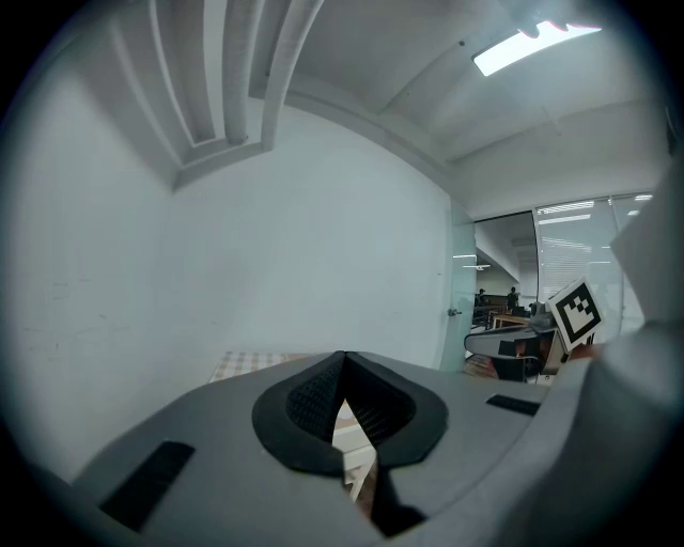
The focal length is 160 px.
(1) What's the camera's distance to the spot at pixel (x=355, y=246)? Answer in m. Just the number.
Solution: 1.13
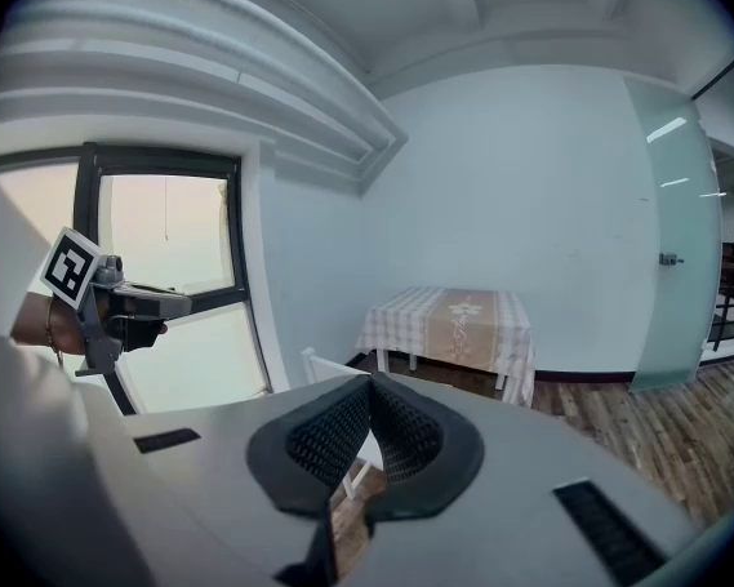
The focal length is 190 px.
(2) What's the camera's distance to the spot at pixel (x=334, y=240)? Answer in m. Just the number.
Solution: 1.49
